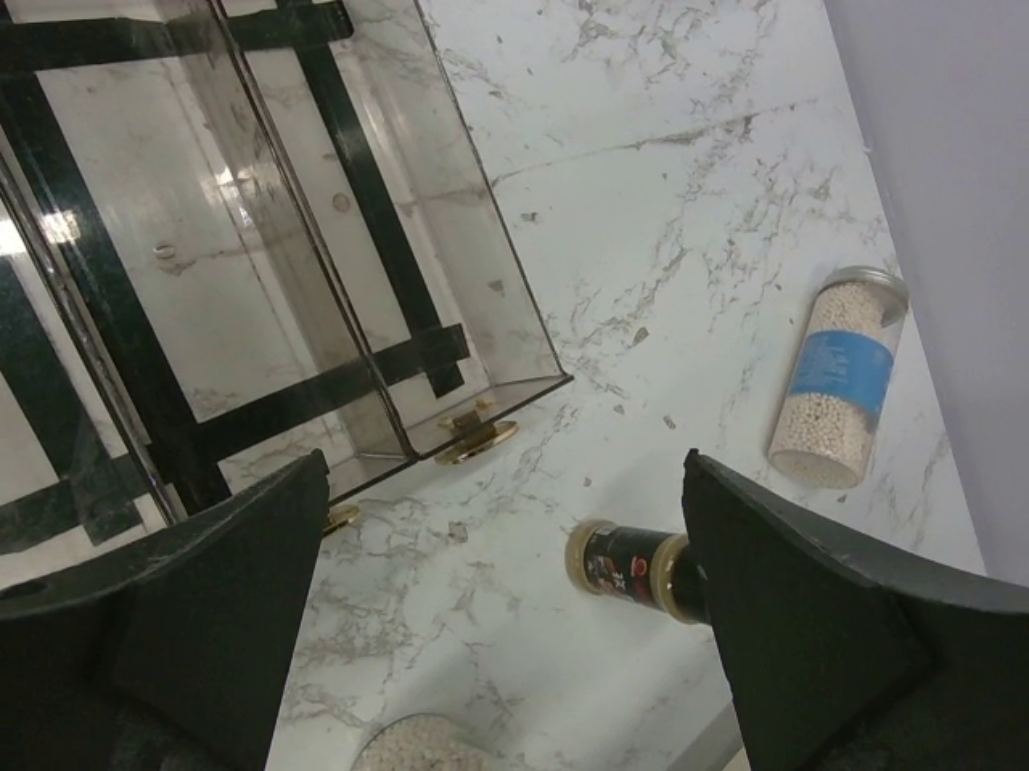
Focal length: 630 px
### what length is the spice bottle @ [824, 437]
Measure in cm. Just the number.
15.7

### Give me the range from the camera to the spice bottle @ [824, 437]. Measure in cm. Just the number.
39.4

